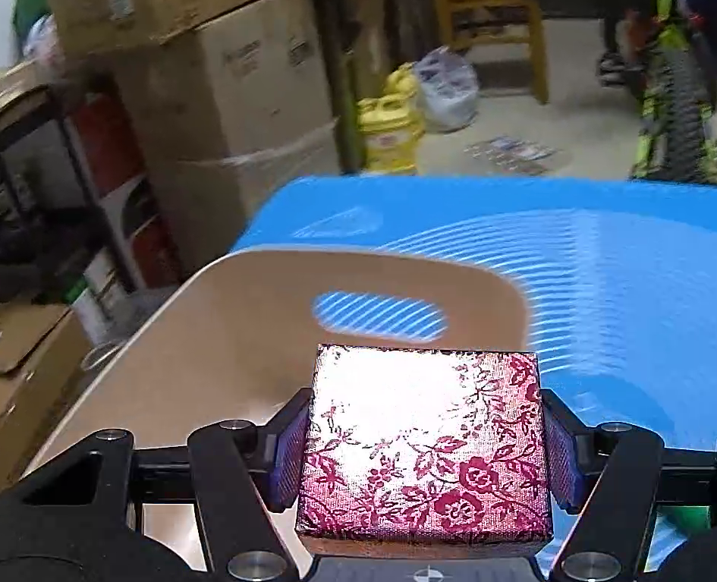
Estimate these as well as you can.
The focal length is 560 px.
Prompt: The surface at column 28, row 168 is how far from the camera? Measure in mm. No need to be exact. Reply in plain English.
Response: The distance from the camera to the surface at column 28, row 168 is 1047 mm.

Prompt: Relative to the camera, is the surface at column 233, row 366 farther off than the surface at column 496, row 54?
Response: No

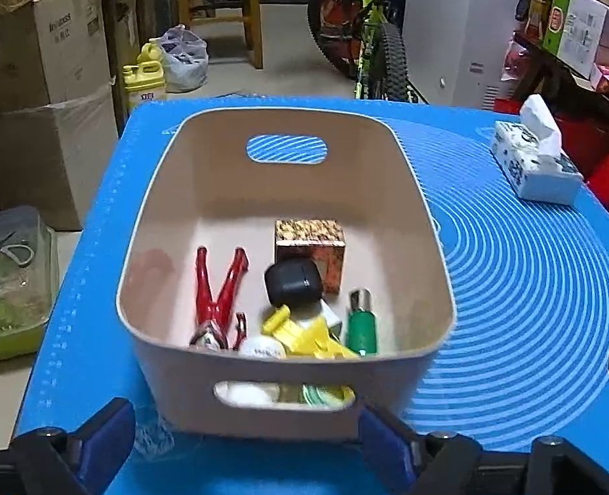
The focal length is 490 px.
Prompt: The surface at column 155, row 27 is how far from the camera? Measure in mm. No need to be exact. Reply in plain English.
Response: The distance from the camera to the surface at column 155, row 27 is 1901 mm.

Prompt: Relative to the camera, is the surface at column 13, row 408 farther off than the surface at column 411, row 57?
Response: No

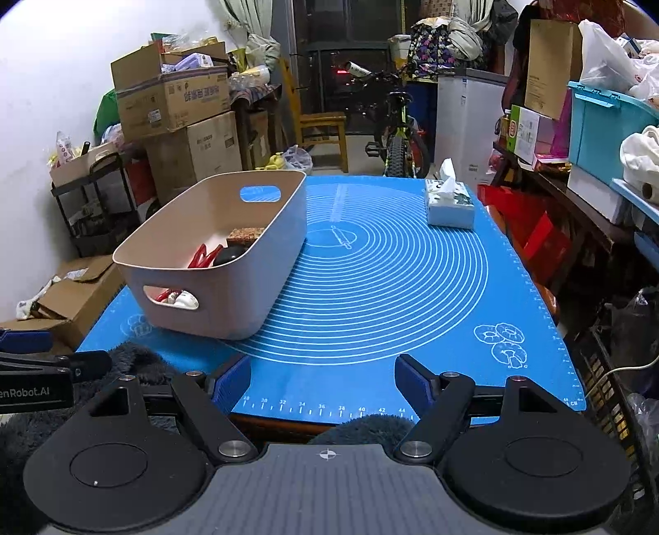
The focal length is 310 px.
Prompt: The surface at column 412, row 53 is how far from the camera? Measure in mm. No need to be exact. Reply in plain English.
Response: The distance from the camera to the surface at column 412, row 53 is 1627 mm.

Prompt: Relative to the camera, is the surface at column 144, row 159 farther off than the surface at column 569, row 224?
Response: Yes

